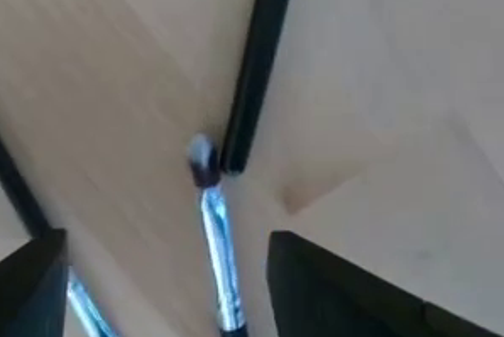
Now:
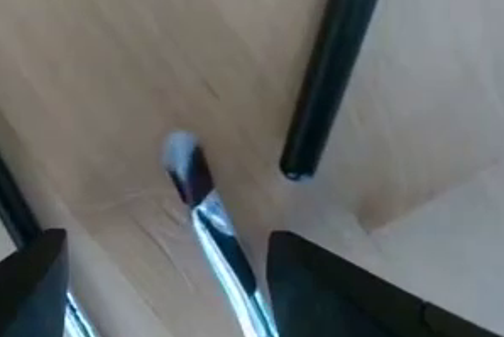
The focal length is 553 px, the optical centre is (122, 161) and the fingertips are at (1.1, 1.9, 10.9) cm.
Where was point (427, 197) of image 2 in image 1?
[331, 186]
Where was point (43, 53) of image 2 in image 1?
[39, 82]
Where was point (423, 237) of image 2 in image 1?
[332, 216]
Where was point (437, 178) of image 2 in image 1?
[336, 170]
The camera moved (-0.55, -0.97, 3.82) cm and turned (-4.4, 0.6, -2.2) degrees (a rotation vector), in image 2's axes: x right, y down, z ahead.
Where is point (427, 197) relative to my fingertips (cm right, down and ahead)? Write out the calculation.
Match in image 1: (331, 186)
Lens distortion: small
With the camera's turn undone = (331, 186) rotated by (4.4, -0.6, 2.2) degrees = (324, 151)
Parallax in x = 324 - 427 = -103 px
Pixels from centre = 324 - 122 = 202 px
Depth = (focal length * move right - pixels from centre * move ahead) / parallax = (553 * (-0.55) - 202 * 3.82) / (-103) = (-304.15 - 771.64) / (-103) = -1075.79 / (-103) = 10.4 cm
Right of the camera = (x - centre x) * depth / focal length = (427 - 122) * 10.4 / 553 = 5.7 cm
Down from the camera = (y - centre y) * depth / focal length = (197 - 161) * 10.4 / 553 = 0.7 cm
Offset = (right, down, depth) - fingertips = (5.7, 0.7, 10.4) - (1.1, 1.9, 10.9) = (4.6, -1.2, -0.5) cm
If I closed now, would that point be between the fingertips? maybe
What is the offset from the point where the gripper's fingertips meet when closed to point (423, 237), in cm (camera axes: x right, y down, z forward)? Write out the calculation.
Match in image 1: (332, 216)
Lens distortion: small
With the camera's turn undone = (332, 216) rotated by (4.4, -0.6, 2.2) degrees = (323, 181)
Parallax in x = 323 - 423 = -100 px
Pixels from centre = 323 - 122 = 201 px
Depth = (focal length * move right - pixels from centre * move ahead) / parallax = (553 * (-0.55) - 201 * 3.82) / (-100) = (-304.15 - 767.82) / (-100) = -1071.97 / (-100) = 10.7 cm
Right of the camera = (x - centre x) * depth / focal length = (423 - 122) * 10.7 / 553 = 5.8 cm
Down from the camera = (y - centre y) * depth / focal length = (237 - 161) * 10.7 / 553 = 1.5 cm
Offset = (right, down, depth) - fingertips = (5.8, 1.5, 10.7) - (1.1, 1.9, 10.9) = (4.7, -0.4, -0.2) cm
If I closed now, would that point be between the fingertips? maybe
